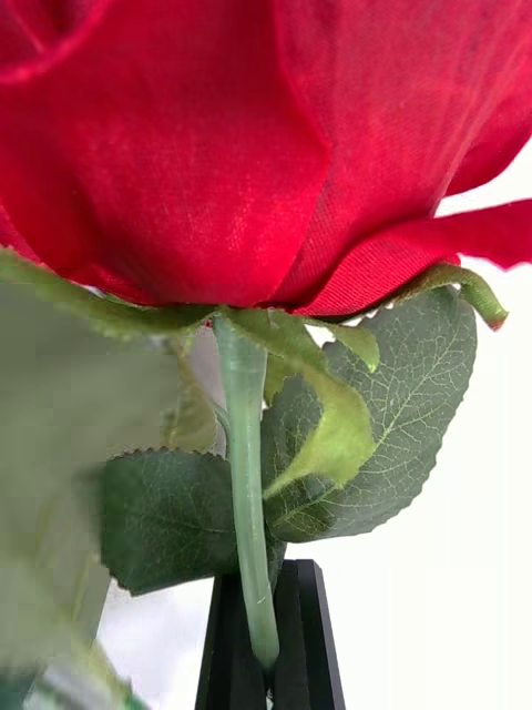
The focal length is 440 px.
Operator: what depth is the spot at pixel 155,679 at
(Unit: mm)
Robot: 204
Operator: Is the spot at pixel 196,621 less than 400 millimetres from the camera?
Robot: yes
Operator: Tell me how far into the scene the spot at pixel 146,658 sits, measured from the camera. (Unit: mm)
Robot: 203
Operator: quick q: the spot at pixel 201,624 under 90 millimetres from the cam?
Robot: no
